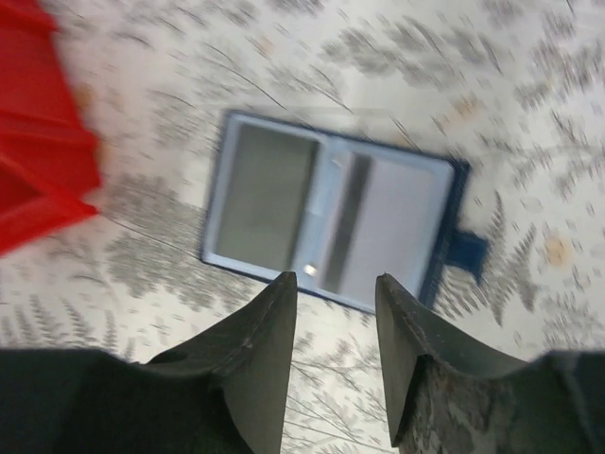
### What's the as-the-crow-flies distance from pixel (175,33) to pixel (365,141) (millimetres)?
153

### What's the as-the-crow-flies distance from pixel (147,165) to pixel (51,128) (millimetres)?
60

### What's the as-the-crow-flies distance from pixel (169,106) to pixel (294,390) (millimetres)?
212

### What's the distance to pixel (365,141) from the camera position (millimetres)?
243

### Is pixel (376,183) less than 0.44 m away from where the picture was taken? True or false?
True

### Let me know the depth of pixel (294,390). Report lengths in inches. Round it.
11

